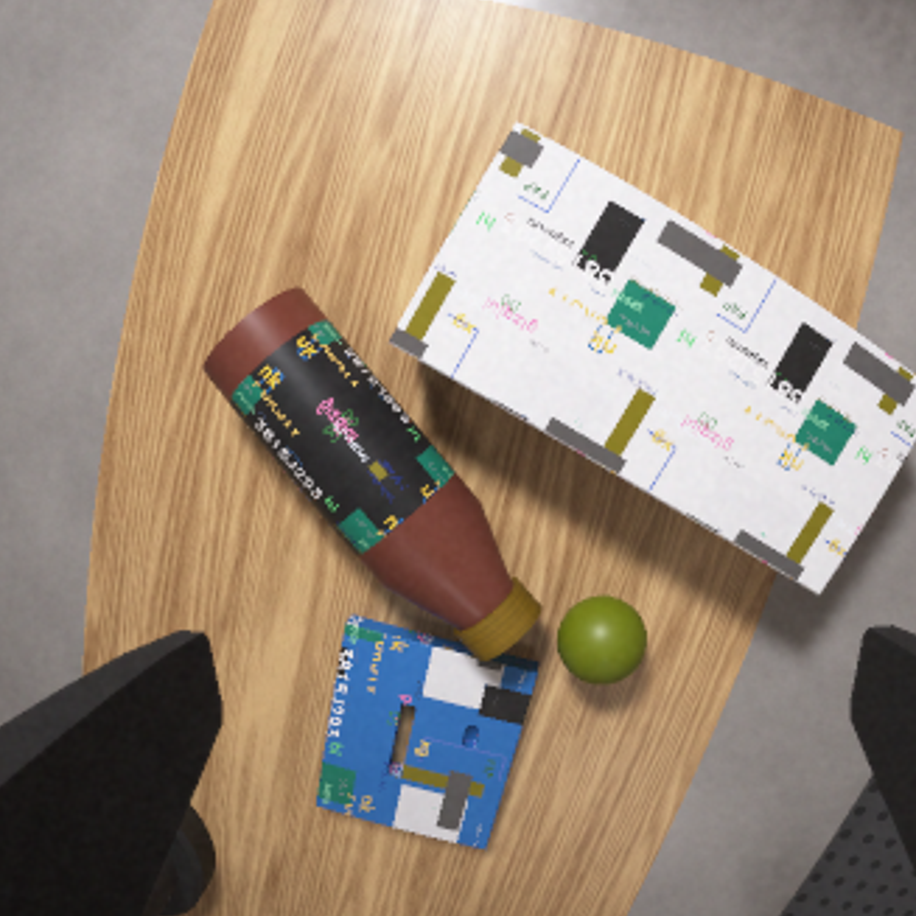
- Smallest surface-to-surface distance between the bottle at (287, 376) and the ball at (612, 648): 0.01 meters
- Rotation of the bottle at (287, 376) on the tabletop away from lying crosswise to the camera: 50 degrees
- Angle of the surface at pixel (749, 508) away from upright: 90 degrees
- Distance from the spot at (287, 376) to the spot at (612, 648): 0.14 meters
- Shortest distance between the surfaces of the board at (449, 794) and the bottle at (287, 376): 0.01 meters
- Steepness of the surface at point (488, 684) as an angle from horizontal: 0 degrees
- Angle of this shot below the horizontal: 78 degrees
